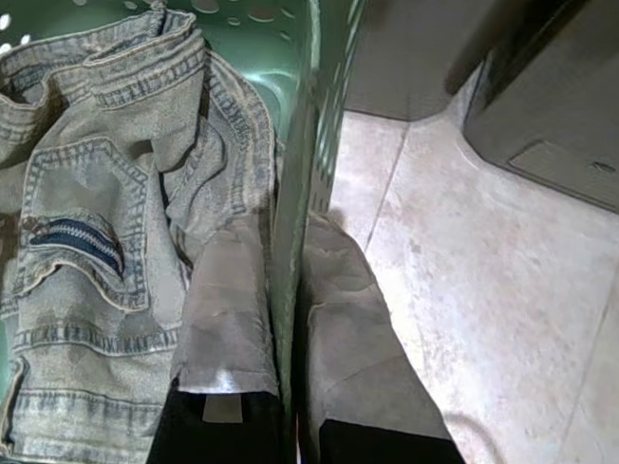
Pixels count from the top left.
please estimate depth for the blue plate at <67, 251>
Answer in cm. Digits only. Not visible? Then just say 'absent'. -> absent
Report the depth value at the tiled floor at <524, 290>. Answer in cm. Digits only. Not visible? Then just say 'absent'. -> 91.0
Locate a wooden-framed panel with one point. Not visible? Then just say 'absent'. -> absent
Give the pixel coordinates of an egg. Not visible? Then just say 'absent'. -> absent
